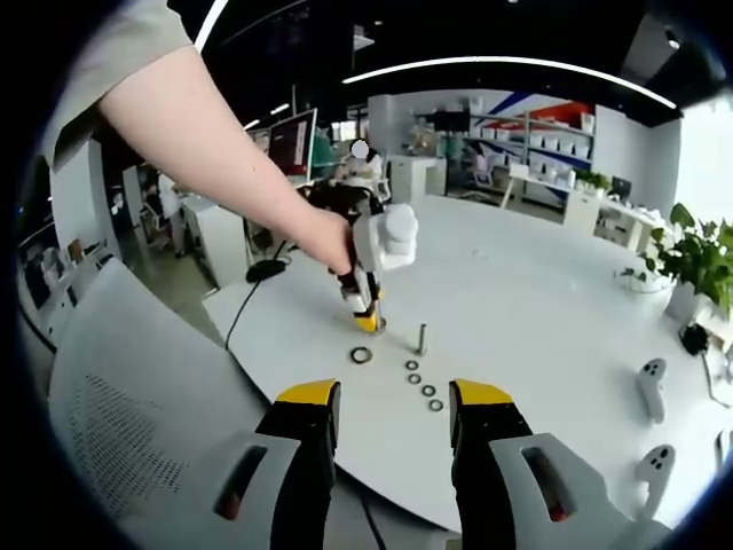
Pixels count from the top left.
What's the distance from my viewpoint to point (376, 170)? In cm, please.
243.3
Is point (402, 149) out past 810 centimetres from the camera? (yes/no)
no
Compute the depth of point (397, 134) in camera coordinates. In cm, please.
530.6
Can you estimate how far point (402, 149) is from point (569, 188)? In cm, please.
418.4
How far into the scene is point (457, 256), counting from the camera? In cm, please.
62.9
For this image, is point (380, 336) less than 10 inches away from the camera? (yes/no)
no
